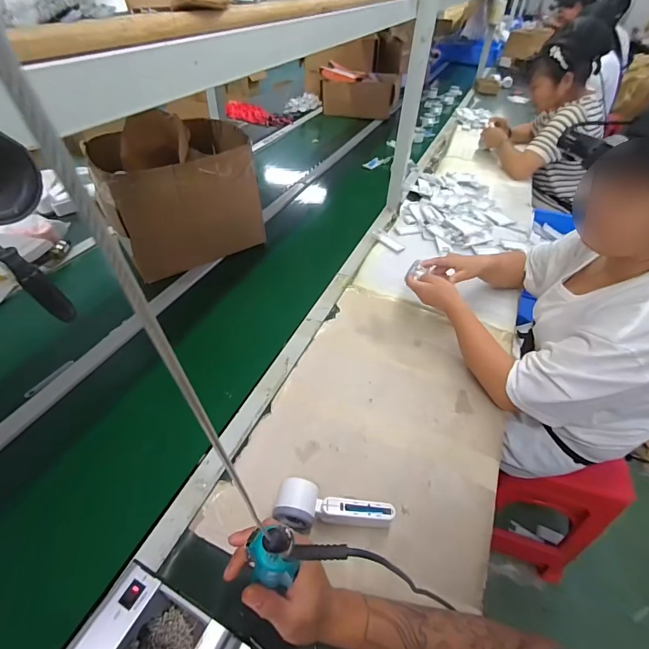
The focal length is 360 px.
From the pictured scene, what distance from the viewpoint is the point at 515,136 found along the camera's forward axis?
1723mm

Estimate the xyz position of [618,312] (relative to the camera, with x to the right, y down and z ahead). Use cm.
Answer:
(46.6, -1.8, 57.3)

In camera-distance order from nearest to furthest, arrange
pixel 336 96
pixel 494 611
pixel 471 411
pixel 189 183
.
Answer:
pixel 471 411, pixel 189 183, pixel 494 611, pixel 336 96

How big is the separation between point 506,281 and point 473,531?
596 millimetres

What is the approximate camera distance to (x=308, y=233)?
3.636 feet

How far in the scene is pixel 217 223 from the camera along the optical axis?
0.907 metres

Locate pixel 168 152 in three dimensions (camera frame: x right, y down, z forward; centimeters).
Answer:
(-38.2, -42.2, 88.7)

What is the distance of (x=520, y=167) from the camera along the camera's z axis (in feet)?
4.685

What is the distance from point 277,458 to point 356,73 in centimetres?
211.8

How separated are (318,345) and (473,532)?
42.4 centimetres

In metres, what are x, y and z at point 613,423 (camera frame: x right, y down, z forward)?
(0.522, 0.179, 0.653)

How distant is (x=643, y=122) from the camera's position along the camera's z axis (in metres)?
0.499

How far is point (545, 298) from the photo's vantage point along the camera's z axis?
0.774 m

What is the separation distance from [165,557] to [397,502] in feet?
1.112

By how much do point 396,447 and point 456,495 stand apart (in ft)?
0.371

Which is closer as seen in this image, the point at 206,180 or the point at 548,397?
the point at 548,397

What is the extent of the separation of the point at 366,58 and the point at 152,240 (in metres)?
1.845

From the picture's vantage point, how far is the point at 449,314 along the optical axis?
72.2 centimetres

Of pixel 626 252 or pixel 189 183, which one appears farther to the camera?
pixel 189 183

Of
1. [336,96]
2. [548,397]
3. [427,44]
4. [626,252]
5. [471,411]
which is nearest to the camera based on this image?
[626,252]

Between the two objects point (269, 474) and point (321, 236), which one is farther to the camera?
point (321, 236)

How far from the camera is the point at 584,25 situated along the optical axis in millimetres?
1256

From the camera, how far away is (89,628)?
0.326 metres
